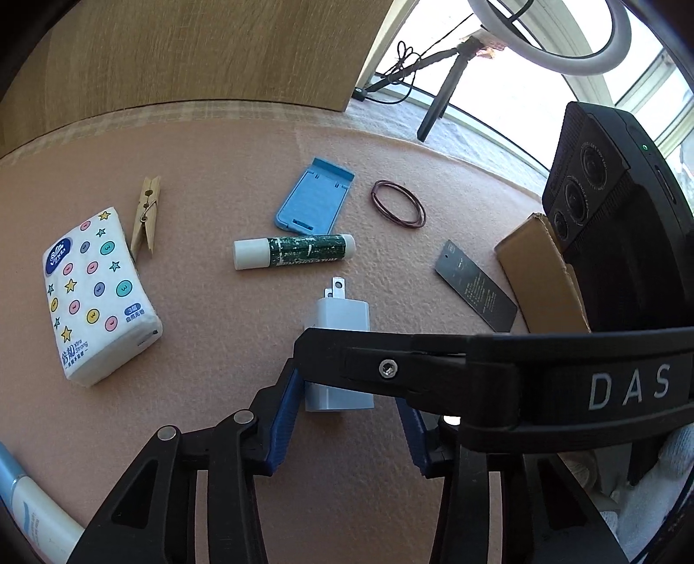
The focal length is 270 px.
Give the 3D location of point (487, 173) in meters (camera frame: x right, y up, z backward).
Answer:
(0.228, 0.202, -0.364)

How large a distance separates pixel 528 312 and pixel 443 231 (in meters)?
0.118

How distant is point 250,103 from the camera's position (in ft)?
0.716

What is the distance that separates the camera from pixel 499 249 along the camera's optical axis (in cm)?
24.5

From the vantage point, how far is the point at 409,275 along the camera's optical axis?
0.186 meters

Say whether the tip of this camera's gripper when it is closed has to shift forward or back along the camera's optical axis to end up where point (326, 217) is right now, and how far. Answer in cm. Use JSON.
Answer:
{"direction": "forward", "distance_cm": 4.3}

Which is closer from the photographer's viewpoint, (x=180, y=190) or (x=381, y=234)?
(x=180, y=190)

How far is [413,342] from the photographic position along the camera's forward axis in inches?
2.73

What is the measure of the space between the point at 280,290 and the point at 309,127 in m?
0.181

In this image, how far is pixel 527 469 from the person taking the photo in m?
0.047

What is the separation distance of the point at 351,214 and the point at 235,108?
17.7 centimetres

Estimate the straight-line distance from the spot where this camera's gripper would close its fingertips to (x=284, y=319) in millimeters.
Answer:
41

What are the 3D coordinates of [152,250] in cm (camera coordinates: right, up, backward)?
(-10.7, 2.5, -11.6)

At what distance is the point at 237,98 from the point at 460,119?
0.474m

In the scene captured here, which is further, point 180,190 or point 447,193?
point 447,193

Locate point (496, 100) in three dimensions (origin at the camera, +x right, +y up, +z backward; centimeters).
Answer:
(36.8, 48.5, -45.3)

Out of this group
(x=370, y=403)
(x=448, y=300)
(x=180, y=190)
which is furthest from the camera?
(x=448, y=300)

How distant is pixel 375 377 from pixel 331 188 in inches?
6.21

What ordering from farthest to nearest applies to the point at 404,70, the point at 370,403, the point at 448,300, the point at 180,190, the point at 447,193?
the point at 404,70 > the point at 447,193 > the point at 448,300 > the point at 180,190 > the point at 370,403

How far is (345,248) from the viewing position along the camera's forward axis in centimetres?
15.6

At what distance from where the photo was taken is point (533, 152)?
0.647 m

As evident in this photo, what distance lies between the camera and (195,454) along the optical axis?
61mm

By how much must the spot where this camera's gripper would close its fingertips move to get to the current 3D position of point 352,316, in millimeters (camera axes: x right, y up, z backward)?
(2, 26, 17)

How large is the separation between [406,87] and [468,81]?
170 millimetres

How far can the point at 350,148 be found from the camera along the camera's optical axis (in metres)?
0.233

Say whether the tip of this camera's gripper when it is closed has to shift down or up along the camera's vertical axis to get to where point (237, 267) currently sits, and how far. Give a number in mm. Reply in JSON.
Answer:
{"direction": "up", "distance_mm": 50}
